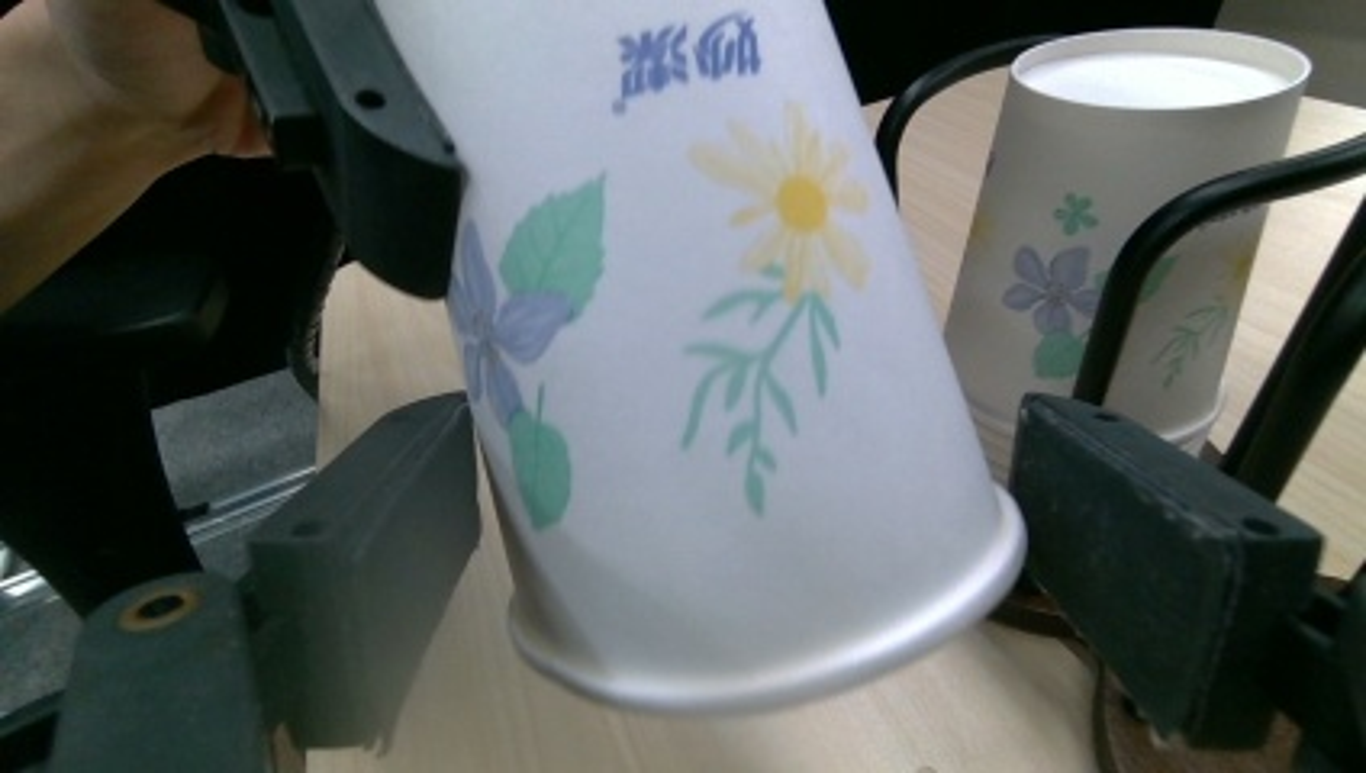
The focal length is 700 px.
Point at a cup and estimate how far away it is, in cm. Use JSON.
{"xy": [761, 520], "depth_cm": 7.0}
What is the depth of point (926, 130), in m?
0.468
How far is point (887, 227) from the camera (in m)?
0.077
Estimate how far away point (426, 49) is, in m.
0.073
